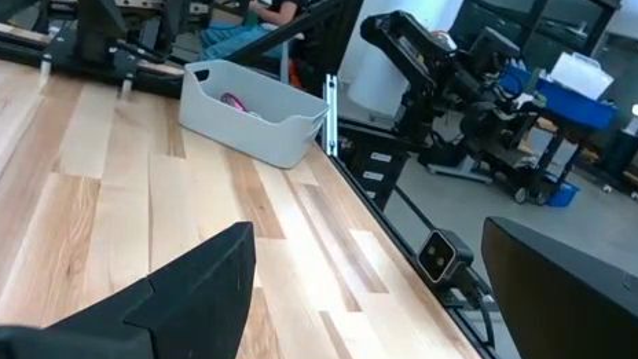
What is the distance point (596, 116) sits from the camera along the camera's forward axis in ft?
11.355

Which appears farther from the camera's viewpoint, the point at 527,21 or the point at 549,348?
the point at 527,21

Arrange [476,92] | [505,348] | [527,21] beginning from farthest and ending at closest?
[527,21], [476,92], [505,348]

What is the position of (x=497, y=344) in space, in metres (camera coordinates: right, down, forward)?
(0.166, 0.154, 0.416)

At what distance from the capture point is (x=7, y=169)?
0.398 m

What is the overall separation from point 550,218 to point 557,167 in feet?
1.741

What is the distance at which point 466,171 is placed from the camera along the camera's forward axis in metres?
3.888

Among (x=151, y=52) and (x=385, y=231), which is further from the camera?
(x=151, y=52)

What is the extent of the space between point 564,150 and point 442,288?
12.509ft

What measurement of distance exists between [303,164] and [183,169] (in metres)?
0.192

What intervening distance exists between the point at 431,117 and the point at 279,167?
418 mm

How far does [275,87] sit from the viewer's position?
2.237 ft

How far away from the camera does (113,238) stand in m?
0.368

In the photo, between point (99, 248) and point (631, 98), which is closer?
point (99, 248)

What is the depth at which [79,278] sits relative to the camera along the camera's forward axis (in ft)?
1.040

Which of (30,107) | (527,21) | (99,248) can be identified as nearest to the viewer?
(99,248)

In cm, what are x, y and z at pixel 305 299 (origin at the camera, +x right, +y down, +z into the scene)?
(-1.1, 10.2, 38.5)

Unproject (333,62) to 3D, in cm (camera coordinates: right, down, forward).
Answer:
(2.5, -20.6, 77.8)

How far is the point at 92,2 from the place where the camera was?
18.65 inches

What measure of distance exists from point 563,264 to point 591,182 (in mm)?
5653

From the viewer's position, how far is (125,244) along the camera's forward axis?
367 millimetres

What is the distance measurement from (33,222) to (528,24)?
5266 mm

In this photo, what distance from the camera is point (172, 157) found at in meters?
0.531
